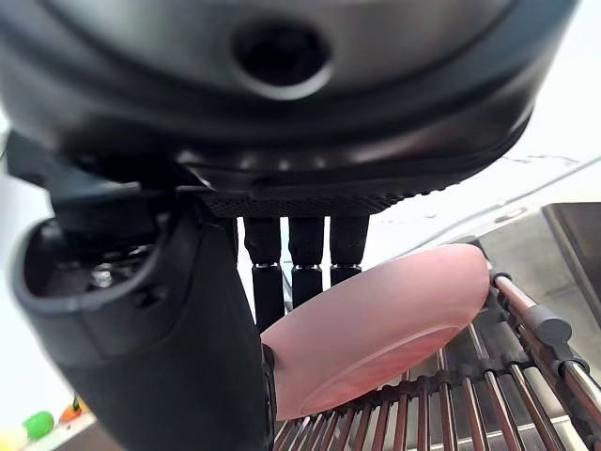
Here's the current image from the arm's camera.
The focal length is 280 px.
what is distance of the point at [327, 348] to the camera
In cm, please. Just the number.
11.9
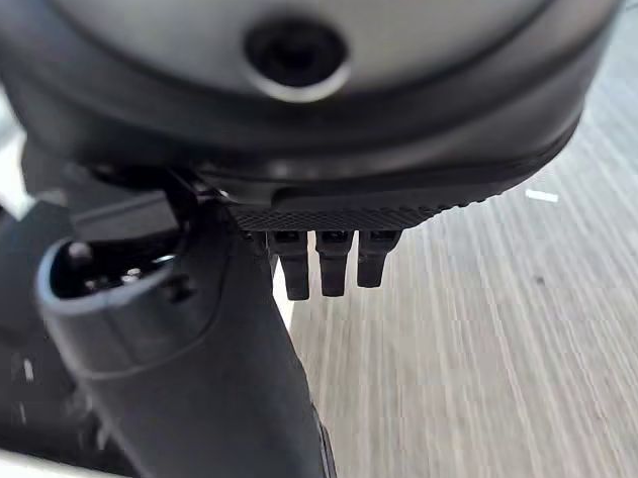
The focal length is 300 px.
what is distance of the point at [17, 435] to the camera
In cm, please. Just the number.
21.9
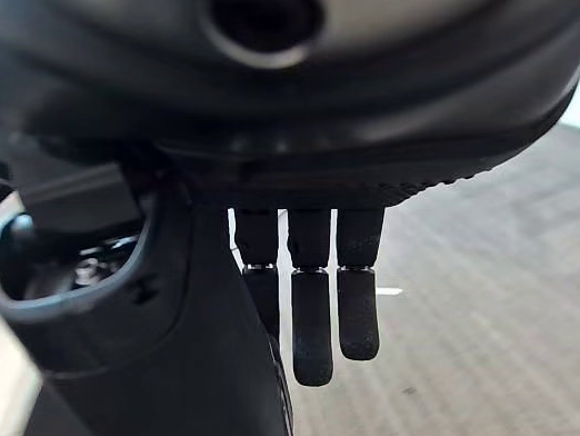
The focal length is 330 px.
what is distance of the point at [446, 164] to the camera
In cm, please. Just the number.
6.4
